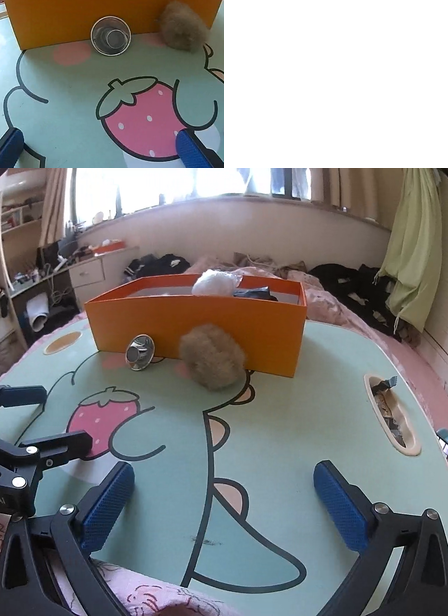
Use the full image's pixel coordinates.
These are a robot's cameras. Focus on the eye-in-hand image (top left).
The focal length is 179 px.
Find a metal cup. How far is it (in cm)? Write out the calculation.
Location: (111, 36)
Edge pixels: (90, 36), (130, 36)
Size in pixels = 130 - 90 = 40 px
Real size ≈ 4.0 cm
Depth = focal length · real size / size in pixels = 179 · 4.0 / 40 = 17.9 cm
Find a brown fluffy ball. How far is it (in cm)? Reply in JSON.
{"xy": [183, 27], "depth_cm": 15.6}
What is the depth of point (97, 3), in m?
0.155
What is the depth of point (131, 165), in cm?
10.5
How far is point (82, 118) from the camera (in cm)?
12.8
